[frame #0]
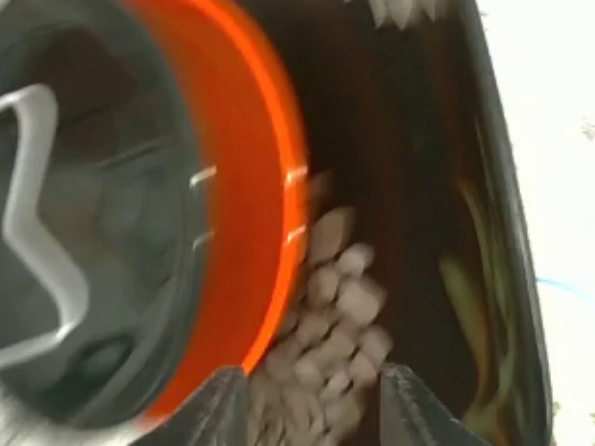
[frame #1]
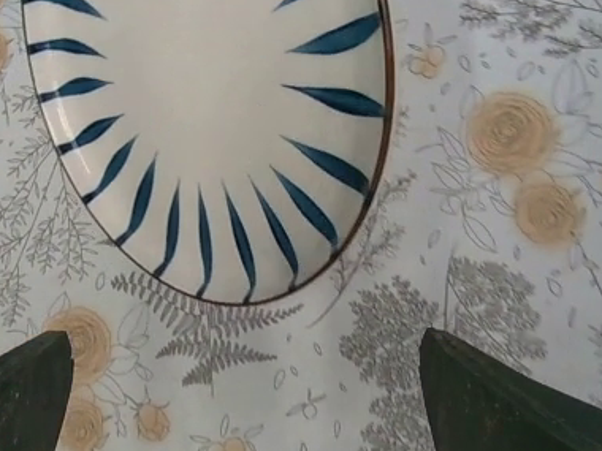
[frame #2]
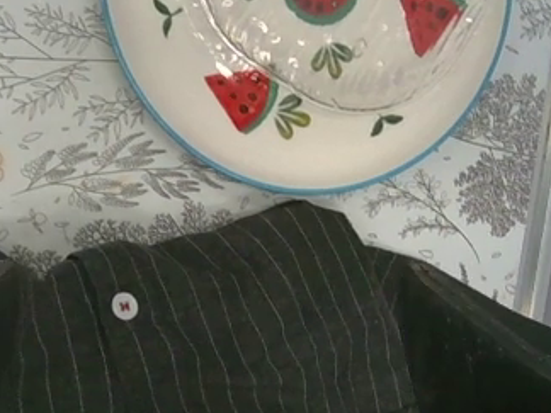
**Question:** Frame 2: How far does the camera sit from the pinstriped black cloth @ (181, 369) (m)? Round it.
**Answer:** approximately 0.28 metres

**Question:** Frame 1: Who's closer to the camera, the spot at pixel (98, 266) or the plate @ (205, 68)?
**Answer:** the plate @ (205, 68)

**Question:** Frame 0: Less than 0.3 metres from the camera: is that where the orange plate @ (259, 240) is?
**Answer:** yes

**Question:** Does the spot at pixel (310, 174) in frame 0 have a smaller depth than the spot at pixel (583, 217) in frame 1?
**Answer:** yes

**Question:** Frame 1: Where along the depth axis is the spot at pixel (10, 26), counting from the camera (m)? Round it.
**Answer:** approximately 0.35 metres

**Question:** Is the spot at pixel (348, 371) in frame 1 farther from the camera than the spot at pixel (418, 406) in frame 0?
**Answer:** yes

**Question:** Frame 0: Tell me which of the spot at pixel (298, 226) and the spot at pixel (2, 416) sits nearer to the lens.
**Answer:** the spot at pixel (298, 226)

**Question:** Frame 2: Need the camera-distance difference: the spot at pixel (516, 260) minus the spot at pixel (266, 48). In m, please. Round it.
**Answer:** approximately 0.07 metres

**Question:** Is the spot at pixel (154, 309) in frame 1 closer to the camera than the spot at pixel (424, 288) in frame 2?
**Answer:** no

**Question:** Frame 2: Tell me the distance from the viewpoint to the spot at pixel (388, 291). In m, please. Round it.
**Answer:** approximately 0.35 metres

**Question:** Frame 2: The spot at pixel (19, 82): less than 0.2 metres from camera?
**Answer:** no

